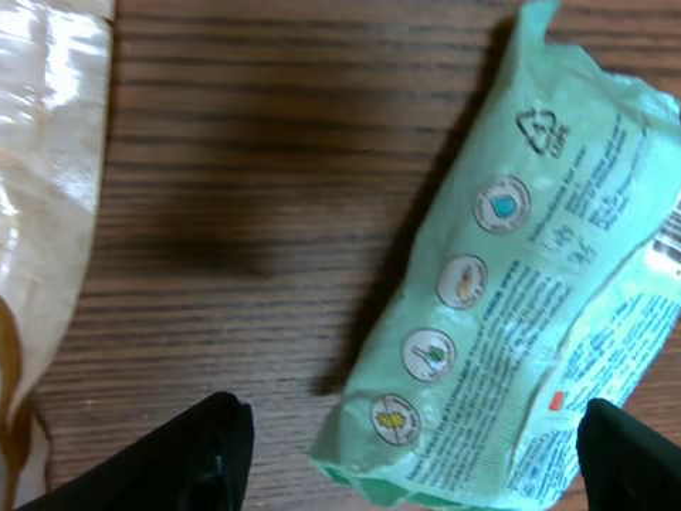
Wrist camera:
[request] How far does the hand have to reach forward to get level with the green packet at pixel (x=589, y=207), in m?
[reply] about 0.027m
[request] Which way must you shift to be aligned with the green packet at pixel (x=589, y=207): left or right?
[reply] right
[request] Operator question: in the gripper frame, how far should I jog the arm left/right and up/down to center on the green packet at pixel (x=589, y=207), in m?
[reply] right 0.041m, up 0.037m
